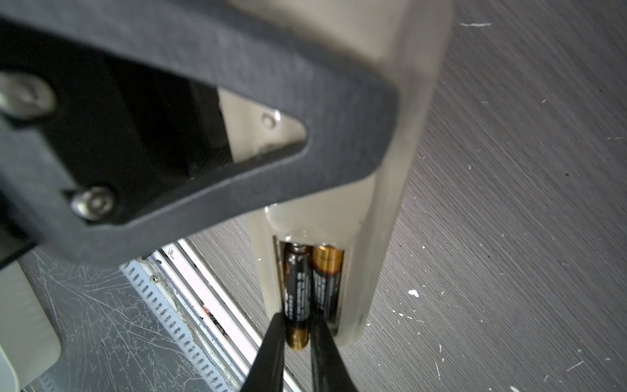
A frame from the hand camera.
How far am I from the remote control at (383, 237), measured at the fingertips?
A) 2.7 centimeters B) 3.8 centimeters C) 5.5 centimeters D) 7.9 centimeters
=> C
